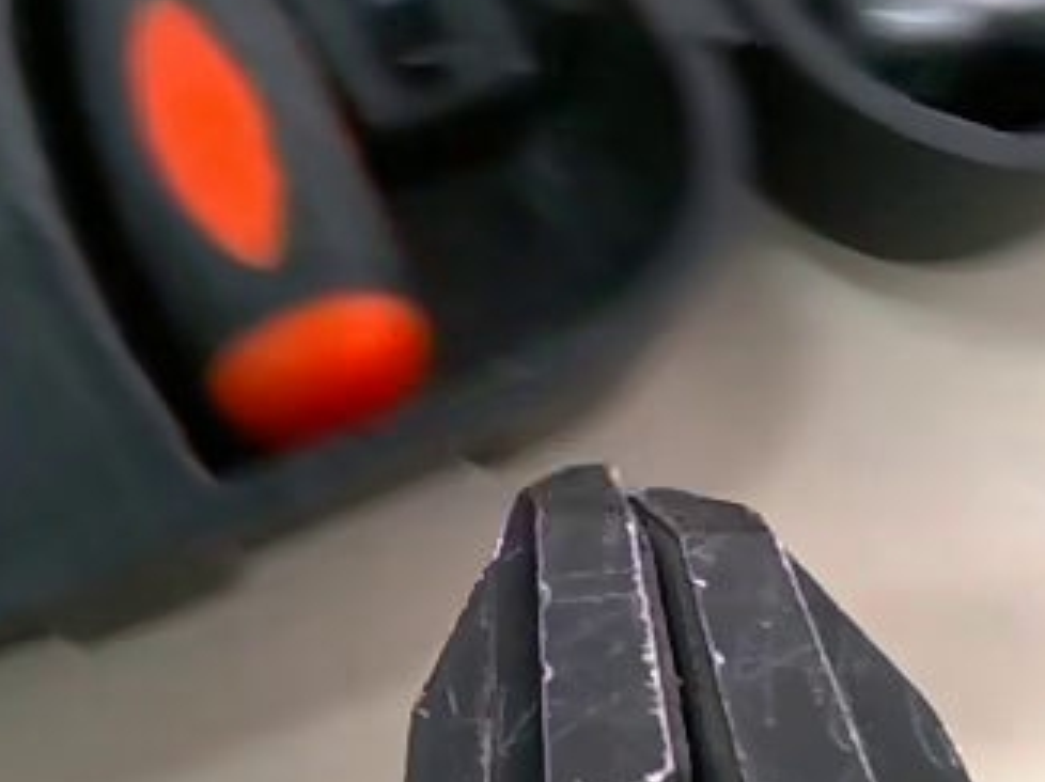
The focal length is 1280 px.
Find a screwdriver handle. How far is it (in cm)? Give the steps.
Pixel: (248, 213)
Opposite edges: (84, 124), (290, 28)
Apparent size = √((290 − 84)² + (124 − 28)²) = 227 px
True size ≈ 2.4 cm
Distance = focal length × true size ÷ apparent size = 1280 × 2.4 ÷ 227 = 13.5 cm
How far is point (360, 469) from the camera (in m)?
0.11
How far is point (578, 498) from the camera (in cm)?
8.9
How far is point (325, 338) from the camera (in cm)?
12.3
